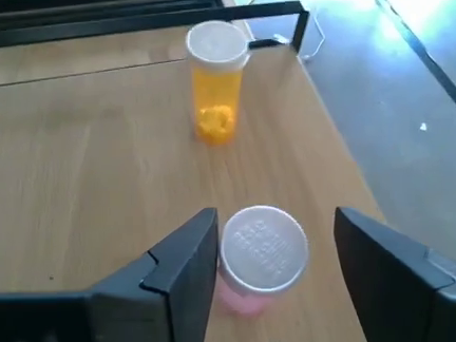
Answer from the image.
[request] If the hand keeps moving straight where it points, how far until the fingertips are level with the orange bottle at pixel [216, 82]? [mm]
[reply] Looking down the gripper's axis, the fingertips are behind the orange bottle at pixel [216, 82] by 57 mm.
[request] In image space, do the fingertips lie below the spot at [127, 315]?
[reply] No.
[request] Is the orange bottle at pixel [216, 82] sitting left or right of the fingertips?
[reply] To grasp the orange bottle at pixel [216, 82], the jaws have to slide left.
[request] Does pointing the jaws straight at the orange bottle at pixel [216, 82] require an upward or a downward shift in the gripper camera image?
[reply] As shown by the wrist cam, the gripper reaches the orange bottle at pixel [216, 82] in aim by moving up.
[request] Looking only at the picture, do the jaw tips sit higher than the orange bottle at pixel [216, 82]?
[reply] No.
